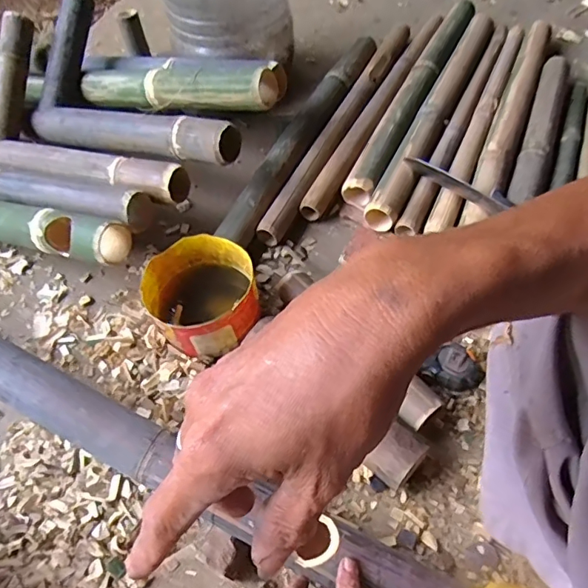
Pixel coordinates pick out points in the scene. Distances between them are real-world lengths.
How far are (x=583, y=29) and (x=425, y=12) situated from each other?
341mm

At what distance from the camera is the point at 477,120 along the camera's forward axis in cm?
90.4

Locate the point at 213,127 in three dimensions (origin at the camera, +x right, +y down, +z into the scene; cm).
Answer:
(-11.6, -24.2, 73.7)

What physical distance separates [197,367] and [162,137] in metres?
0.360

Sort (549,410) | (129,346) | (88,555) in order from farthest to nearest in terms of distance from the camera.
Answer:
(129,346)
(88,555)
(549,410)

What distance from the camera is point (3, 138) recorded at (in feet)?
2.851

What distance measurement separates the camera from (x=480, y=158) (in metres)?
0.819

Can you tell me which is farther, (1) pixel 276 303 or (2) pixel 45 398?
(1) pixel 276 303

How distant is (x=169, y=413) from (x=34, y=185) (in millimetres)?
418

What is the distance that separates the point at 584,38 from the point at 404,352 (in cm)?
118.4

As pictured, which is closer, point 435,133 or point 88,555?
point 88,555

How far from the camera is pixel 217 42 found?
924mm

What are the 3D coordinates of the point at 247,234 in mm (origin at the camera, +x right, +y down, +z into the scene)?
(-70, -91, 774)

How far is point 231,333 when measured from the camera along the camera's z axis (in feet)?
2.208

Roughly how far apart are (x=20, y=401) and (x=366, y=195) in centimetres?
57.2

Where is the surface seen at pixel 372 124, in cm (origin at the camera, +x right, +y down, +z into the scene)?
(13.9, -29.8, 89.5)

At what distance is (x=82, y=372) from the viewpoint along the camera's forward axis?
0.706 metres

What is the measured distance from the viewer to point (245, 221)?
78.0 cm

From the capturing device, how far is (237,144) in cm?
75.7

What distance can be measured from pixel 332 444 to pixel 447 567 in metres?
0.472

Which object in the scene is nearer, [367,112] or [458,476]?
[458,476]

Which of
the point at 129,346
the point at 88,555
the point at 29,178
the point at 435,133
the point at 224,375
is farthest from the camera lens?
the point at 435,133

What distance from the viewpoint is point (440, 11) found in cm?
120.3
